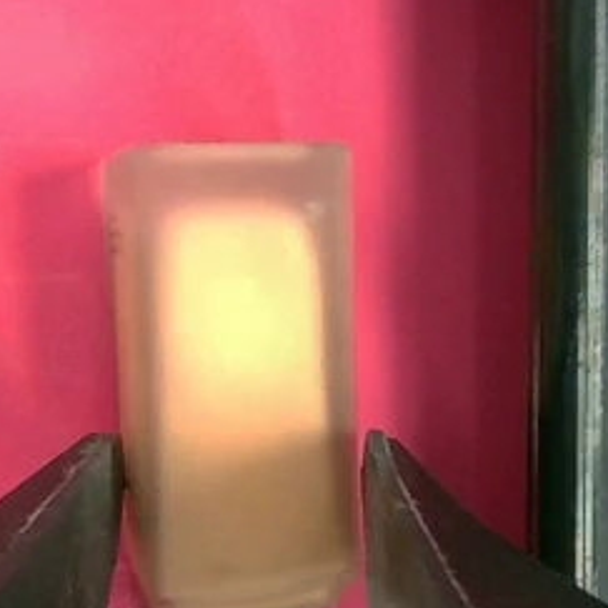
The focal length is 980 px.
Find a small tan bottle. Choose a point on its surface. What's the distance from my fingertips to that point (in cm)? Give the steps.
Where the fingertips would meet: pixel (239, 456), depth ~ 14.9 cm
Small tan bottle: pixel (233, 233), depth ~ 13.2 cm
Forward = object depth - fingertip depth = 13.2 - 14.9 = -1.7 cm
Right of the fingertips ~ 0.0 cm
Down from the fingertips ~ -3.2 cm
Total distance = sqrt(forward**2 + right**2 + down**2) = sqrt((-1.7)**2 + 0.0**2 + (-3.2)**2) = 3.6 cm
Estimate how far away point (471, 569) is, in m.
0.09
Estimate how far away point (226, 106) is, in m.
0.16
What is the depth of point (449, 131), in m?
0.17
